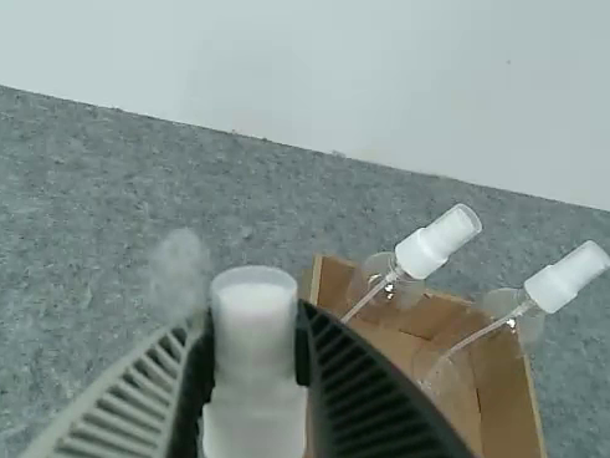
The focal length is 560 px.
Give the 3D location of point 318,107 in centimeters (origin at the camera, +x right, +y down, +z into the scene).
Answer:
(1.1, -10.3, 48.0)

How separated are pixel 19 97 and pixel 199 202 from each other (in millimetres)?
160

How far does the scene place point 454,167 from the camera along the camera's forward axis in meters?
0.55

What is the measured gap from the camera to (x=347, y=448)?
88 mm

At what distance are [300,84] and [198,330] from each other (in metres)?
0.37

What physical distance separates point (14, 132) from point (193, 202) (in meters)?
0.14

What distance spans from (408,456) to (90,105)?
1.418ft

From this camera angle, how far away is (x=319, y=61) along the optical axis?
1.465 feet

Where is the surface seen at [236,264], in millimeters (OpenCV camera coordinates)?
(-49, 25, 399)

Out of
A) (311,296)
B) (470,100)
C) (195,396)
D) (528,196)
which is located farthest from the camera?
(528,196)

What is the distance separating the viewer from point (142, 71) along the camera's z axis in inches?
17.16

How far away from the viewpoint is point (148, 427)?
0.296 ft

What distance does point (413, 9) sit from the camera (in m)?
0.42

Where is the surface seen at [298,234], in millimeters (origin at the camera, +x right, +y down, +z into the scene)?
(-5, 4, 440)

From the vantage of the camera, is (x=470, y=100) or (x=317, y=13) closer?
(x=317, y=13)

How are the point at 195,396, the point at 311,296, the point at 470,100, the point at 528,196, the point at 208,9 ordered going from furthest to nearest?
the point at 528,196, the point at 470,100, the point at 208,9, the point at 311,296, the point at 195,396

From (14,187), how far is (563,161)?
486 millimetres

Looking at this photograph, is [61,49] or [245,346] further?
[61,49]

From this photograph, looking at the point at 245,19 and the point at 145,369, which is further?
the point at 245,19

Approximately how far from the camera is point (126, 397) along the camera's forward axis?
0.10 metres

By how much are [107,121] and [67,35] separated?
68mm

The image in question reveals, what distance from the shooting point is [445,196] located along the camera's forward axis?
0.54 meters

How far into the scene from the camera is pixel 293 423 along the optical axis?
13.3 centimetres
